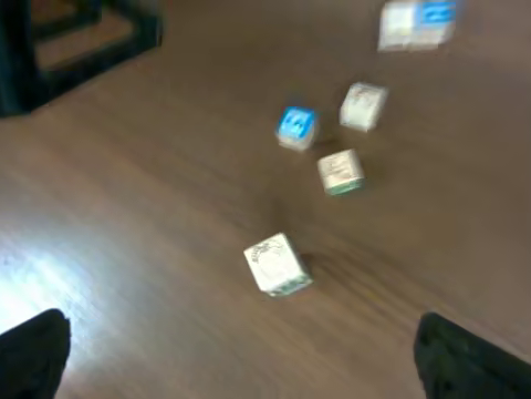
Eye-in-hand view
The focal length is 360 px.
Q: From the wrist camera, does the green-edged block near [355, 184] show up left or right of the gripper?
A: Right.
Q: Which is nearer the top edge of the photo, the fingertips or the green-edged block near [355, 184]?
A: The green-edged block near [355, 184].
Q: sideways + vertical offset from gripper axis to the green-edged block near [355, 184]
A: Right: 10.9 cm and down: 5.9 cm.
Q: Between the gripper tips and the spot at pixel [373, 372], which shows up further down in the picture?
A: The spot at pixel [373, 372].
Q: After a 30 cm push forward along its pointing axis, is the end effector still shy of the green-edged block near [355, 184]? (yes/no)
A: No.
